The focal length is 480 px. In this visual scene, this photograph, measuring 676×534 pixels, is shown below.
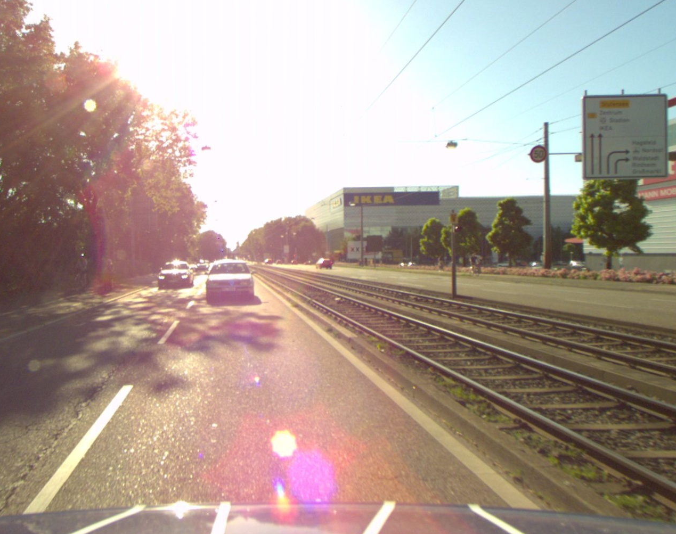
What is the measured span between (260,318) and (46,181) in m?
12.7

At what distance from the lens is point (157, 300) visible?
18.0 meters

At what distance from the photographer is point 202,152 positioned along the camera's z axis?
1143 inches

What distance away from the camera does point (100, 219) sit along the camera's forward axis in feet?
108

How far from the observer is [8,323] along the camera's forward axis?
11199mm

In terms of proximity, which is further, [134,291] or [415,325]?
[134,291]

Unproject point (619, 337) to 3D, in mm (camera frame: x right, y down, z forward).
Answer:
(5612, 1482, 11913)

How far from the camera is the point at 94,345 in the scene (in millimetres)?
8566

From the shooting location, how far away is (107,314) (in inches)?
540

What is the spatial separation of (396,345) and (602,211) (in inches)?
1086

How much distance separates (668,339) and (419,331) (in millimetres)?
4498

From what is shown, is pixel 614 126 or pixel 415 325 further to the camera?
pixel 614 126

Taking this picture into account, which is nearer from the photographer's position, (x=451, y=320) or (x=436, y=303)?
(x=451, y=320)

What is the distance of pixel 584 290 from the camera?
85.5ft

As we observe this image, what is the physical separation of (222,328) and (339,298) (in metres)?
9.93

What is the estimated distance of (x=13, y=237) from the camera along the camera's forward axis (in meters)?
18.0

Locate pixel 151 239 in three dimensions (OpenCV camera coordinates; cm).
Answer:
(-2469, -359, 5959)

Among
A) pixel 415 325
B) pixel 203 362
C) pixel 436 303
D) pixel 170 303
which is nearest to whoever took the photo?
pixel 203 362

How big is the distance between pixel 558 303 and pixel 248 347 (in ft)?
45.1

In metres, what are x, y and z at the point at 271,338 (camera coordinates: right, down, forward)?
(-1.39, 1.39, 9.36)

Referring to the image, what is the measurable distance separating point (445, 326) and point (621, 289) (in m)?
17.8

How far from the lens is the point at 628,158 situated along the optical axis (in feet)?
77.2

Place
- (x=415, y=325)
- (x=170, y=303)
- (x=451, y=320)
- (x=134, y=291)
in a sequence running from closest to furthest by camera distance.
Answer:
1. (x=415, y=325)
2. (x=451, y=320)
3. (x=170, y=303)
4. (x=134, y=291)
